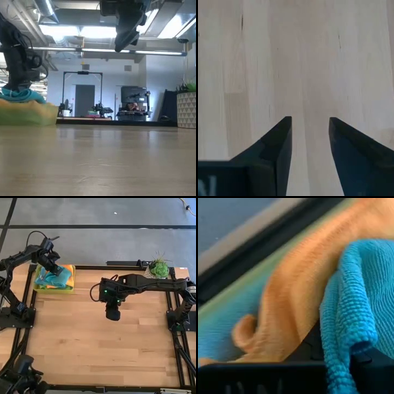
How far away does the surface at (215, 281) sit from the point where this was shot? ~6.0in.
Along the viewing direction, how far away is the surface at (391, 215)? ~4.5in.
depth of the surface at (335, 332) ~3.0in.
